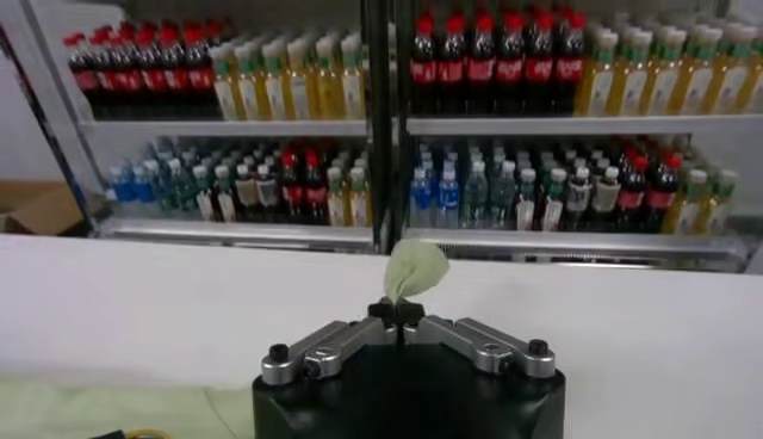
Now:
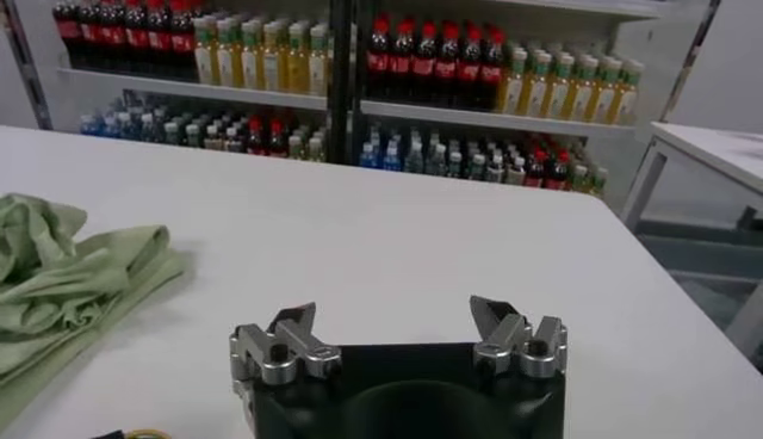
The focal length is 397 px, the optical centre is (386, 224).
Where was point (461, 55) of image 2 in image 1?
[529, 49]
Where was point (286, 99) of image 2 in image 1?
[321, 128]
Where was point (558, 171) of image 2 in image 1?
[665, 180]
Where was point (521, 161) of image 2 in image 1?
[614, 172]
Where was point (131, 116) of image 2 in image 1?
[159, 163]
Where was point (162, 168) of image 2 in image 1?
[134, 291]
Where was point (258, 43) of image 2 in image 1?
[282, 67]
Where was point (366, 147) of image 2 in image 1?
[417, 173]
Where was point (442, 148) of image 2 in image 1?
[511, 166]
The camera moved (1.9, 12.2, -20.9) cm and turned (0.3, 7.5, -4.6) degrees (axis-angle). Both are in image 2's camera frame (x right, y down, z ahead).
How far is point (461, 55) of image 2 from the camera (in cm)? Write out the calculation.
In image 1: (529, 49)
Lens distortion: small
With the camera's turn undone = (529, 49) rotated by (-0.3, -7.5, 4.6) degrees = (485, 68)
Disparity in x = 485 - 461 = 24 px
Pixels from centre = 485 - 386 = 99 px
Depth = (focal length * move right - pixels from centre * move ahead) / disparity = (397 * 1.9 - 99 * (-20.9)) / 24 = (754.3 - (-2069.1)) / 24 = 2823.4 / 24 = 117.6 cm
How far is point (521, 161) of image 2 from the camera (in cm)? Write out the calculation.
In image 1: (614, 172)
Lens distortion: small
With the camera's turn undone = (614, 172) rotated by (-0.3, -7.5, 4.6) degrees = (552, 193)
Disparity in y = 193 - 161 = 32 px
Pixels from centre = 193 - 224 = -31 px
Depth = (focal length * move down - pixels from centre * move ahead) / disparity = (397 * 12.2 - (-31) * (-20.9)) / 32 = (4843.4 - 647.9) / 32 = 4195.5 / 32 = 131.1 cm
